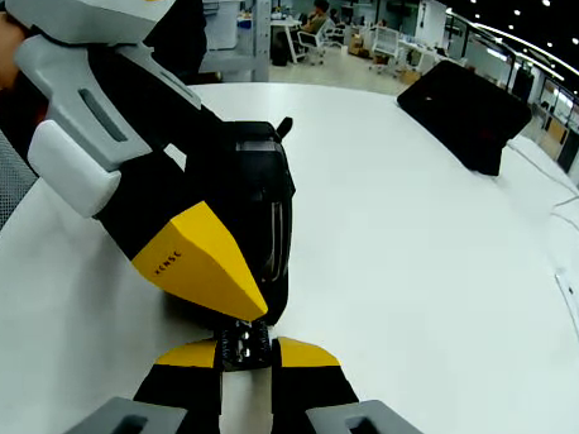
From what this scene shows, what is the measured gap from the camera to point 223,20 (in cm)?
81.4

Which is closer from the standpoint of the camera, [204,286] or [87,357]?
[204,286]

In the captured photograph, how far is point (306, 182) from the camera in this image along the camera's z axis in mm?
242

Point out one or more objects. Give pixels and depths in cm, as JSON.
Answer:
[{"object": "case", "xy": [252, 203], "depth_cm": 10.4}]

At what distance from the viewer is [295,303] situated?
6.10 inches

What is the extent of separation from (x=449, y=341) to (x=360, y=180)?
0.546 feet

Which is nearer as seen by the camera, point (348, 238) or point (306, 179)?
point (348, 238)

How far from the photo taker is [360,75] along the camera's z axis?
3.394m

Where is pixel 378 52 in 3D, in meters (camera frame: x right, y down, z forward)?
(1.658, -2.783, 3.838)

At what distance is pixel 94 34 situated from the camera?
0.066 metres

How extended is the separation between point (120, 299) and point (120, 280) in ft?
0.049

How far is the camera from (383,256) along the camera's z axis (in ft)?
0.619

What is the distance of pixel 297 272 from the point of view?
17.1 cm

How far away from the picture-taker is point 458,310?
159mm

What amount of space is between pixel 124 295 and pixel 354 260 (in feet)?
0.509

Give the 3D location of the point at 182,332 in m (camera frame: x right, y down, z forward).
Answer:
(-0.057, 0.065, 0.131)

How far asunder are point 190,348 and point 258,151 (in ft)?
0.283

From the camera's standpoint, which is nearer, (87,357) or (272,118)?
(87,357)
